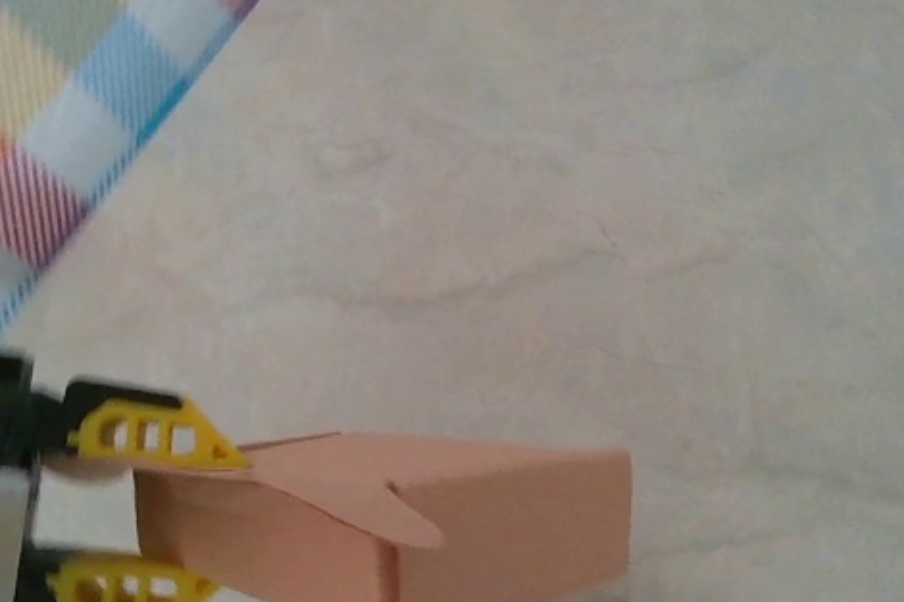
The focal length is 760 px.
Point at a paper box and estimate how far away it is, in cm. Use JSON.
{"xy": [397, 539], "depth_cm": 16.2}
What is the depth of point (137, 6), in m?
0.761
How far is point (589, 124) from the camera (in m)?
0.458
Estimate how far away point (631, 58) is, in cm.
46.7
